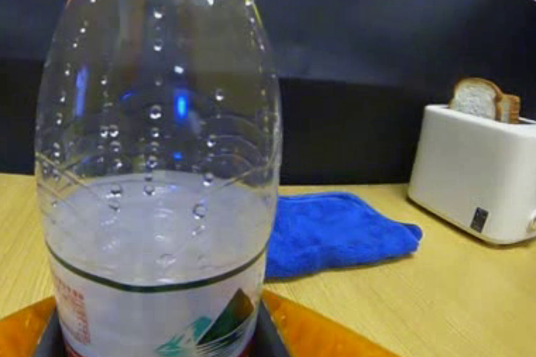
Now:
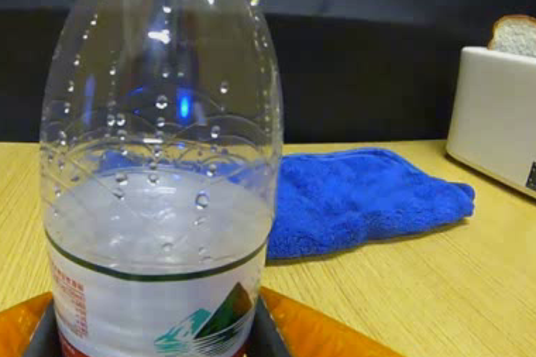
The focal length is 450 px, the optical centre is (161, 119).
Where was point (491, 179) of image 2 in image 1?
[442, 220]
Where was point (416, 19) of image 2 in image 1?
[386, 80]
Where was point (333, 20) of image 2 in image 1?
[312, 80]
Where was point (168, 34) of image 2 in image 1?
moved
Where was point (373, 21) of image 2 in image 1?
[347, 81]
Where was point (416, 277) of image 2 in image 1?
[359, 297]
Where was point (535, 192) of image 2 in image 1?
[478, 232]
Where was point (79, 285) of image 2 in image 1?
moved
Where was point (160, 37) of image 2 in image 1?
moved
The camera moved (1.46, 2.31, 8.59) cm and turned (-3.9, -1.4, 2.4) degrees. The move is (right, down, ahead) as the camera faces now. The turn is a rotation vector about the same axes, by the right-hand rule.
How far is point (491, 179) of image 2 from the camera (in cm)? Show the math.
Same point in image 1: (442, 220)
Lens distortion: too large to triangulate
Depth by eye ≈ 39.0 cm
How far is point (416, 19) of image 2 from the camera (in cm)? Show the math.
Same point in image 1: (386, 80)
Lens distortion: too large to triangulate
Depth by eye ≈ 49.4 cm
